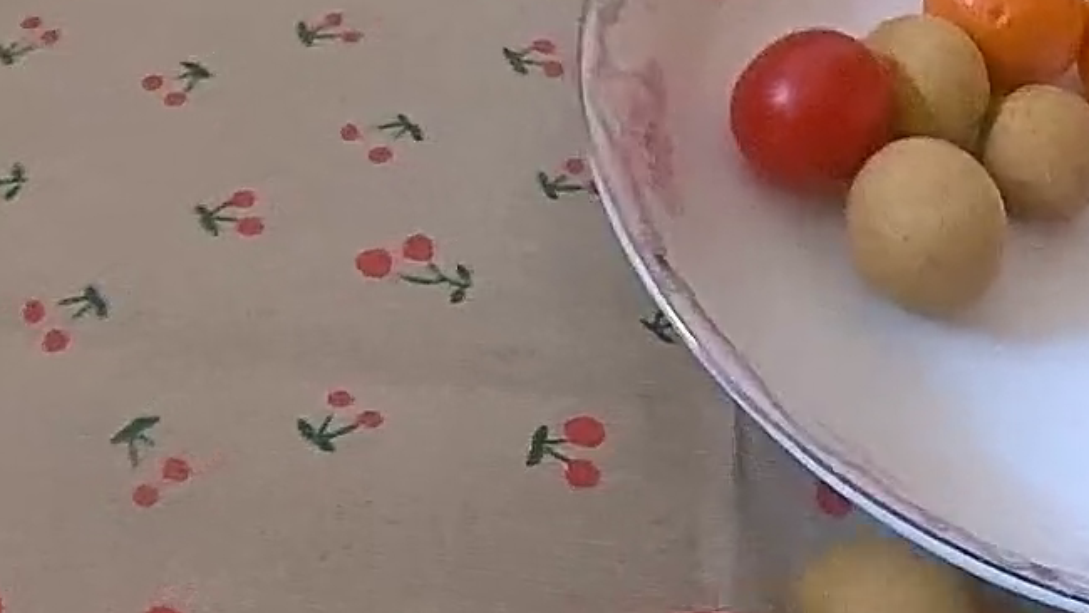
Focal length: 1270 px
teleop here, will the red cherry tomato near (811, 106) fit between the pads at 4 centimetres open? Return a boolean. True
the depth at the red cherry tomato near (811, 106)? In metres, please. Somewhere near 0.205 metres.
